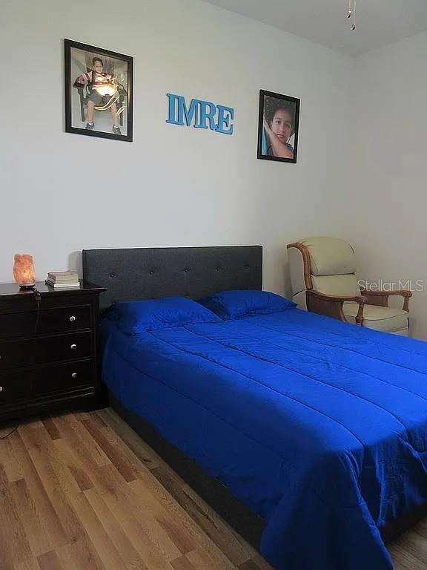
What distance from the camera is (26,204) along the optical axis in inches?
115

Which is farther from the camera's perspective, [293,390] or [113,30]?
[113,30]

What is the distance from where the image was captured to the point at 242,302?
3.41 m

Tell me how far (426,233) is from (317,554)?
10.6 ft

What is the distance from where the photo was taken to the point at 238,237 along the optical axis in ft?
12.8

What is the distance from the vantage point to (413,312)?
13.4 ft

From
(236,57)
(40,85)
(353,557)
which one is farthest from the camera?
(236,57)

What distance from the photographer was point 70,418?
111 inches

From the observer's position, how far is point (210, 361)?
2266mm

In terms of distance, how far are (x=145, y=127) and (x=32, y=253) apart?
1.23 metres

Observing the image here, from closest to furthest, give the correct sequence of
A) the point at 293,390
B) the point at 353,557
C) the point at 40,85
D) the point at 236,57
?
the point at 353,557, the point at 293,390, the point at 40,85, the point at 236,57

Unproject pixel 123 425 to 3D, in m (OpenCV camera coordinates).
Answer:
(-0.55, 0.86, 2.75)

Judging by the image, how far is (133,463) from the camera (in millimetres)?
2340

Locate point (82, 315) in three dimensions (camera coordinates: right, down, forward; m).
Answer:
(-0.83, 0.19, 2.82)

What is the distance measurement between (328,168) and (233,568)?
370 cm

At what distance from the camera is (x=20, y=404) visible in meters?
2.65

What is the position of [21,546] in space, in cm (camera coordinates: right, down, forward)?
(-75, 102, 175)

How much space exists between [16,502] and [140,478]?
22.1 inches

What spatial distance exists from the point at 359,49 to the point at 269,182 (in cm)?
157

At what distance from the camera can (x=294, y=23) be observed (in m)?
3.70

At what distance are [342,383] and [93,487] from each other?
1.27 meters

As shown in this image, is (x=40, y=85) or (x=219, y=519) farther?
(x=40, y=85)

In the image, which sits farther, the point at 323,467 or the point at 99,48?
the point at 99,48
